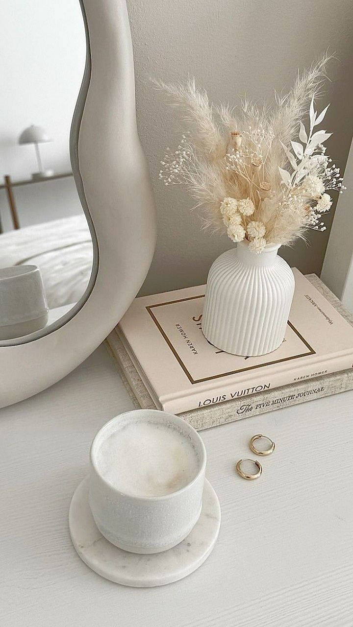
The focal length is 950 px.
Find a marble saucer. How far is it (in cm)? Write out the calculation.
Location: (138, 562)
Edge pixels: (72, 542), (213, 547)
Size in the image = √((213 − 72)² + (547 − 542)²) = 141 px
Physical size ≈ 11.4 cm
Distance = focal length × physical size / size in the image = 950 × 11.4 / 141 = 76.8 cm
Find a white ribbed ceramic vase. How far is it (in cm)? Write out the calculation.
Location: (247, 300)
Edge pixels: (237, 354), (266, 246)
Size in the image = √((266 − 237)² + (354 − 246)²) = 112 px
Physical size ≈ 10.3 cm
Distance = focal length × physical size / size in the image = 950 × 10.3 / 112 = 87.4 cm
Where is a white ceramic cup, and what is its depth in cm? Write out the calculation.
Location: (145, 511)
Edge pixels: (140, 552), (152, 409)
Size in the image = √((152 − 140)² + (552 − 409)²) = 144 px
Physical size ≈ 11.1 cm
Distance = focal length × physical size / size in the image = 950 × 11.1 / 144 = 73.2 cm
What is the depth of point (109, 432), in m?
0.776
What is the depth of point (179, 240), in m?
1.021
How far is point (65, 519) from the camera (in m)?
0.803
